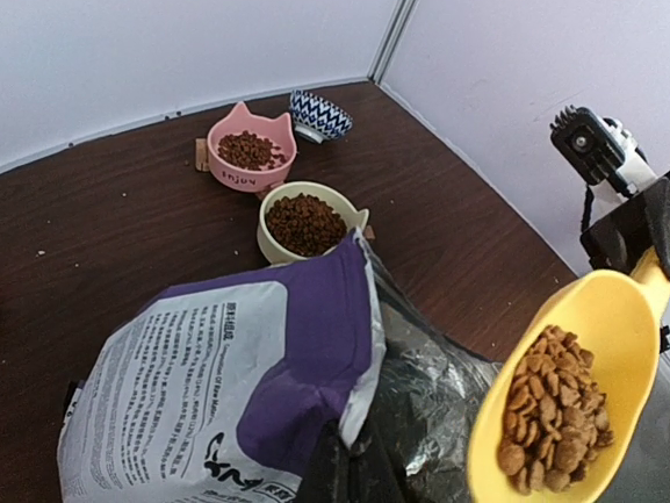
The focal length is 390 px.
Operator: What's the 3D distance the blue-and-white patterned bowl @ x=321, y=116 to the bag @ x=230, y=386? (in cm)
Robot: 50.5 centimetres
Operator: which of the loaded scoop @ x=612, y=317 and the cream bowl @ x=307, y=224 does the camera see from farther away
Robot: The cream bowl
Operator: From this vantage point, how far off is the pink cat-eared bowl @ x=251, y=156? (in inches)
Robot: 21.3 inches
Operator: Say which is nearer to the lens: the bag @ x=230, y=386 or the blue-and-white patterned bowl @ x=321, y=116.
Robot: The bag
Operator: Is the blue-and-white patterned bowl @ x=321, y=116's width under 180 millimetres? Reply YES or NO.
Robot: YES
